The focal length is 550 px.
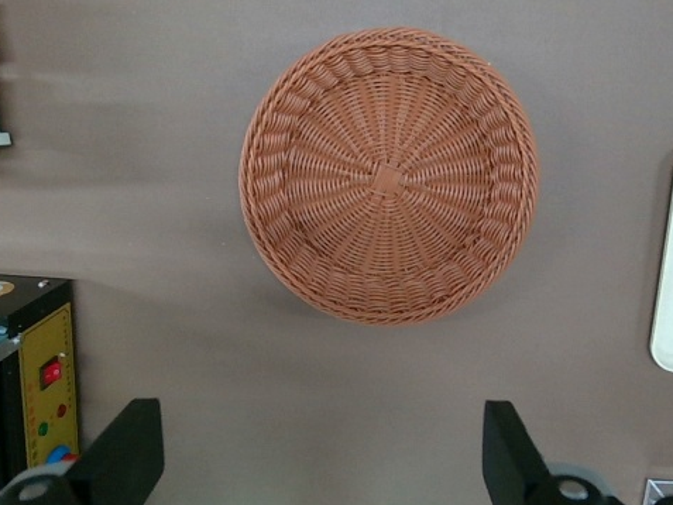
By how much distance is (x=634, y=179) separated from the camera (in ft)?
1.878

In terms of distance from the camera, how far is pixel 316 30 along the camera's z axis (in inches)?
21.73

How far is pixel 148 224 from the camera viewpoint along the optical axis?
61.4 centimetres

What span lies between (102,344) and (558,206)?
541 mm

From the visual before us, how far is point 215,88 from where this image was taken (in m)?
0.572

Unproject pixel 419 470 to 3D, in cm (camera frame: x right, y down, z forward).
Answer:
(10.3, 26.7, 67.4)

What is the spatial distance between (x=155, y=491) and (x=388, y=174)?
486 millimetres

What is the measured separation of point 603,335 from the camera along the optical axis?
0.619 metres

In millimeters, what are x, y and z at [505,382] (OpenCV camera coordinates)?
(200, 154, 640)

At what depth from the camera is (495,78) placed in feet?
1.630

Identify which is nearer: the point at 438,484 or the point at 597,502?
the point at 597,502

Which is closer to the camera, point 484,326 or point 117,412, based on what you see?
point 484,326

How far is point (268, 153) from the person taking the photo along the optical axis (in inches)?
21.59

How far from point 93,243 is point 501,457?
58.8 cm

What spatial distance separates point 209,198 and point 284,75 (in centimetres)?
16.7

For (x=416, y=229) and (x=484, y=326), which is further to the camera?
(x=484, y=326)

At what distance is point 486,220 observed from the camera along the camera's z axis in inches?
22.36

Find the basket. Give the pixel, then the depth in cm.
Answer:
[390, 177], 57.2 cm
